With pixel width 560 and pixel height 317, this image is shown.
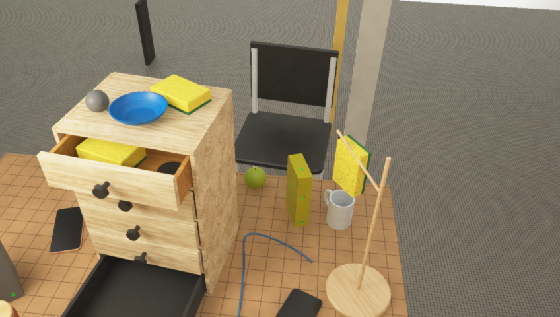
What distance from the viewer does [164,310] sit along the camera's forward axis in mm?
1002

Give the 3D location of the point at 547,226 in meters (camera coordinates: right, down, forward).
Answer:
(1.440, 0.364, 2.437)

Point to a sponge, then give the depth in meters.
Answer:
(350,166), 0.920 meters

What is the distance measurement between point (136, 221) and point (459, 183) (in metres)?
2.227

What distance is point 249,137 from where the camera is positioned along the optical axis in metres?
2.208

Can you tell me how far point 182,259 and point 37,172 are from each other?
67.5 cm

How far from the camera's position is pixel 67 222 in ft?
3.924

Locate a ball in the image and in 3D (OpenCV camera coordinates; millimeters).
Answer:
(97, 101), at (-335, -105, 832)

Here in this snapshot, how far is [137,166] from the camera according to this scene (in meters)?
0.862

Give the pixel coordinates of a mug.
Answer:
[339, 213]

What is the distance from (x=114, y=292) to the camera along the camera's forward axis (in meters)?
1.032

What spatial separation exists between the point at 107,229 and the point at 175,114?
0.299 m

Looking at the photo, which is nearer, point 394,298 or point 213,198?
point 213,198

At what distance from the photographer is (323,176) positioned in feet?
8.847

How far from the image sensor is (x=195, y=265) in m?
0.961

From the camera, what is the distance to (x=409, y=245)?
2306 millimetres

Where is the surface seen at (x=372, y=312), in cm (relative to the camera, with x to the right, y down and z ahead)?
(20.6, 34.3, 100.8)

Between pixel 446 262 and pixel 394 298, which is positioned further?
pixel 446 262

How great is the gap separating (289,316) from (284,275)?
0.117 meters

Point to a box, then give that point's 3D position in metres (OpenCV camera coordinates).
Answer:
[298,189], at (0.047, 0.078, 1.129)

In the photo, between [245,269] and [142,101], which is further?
[245,269]
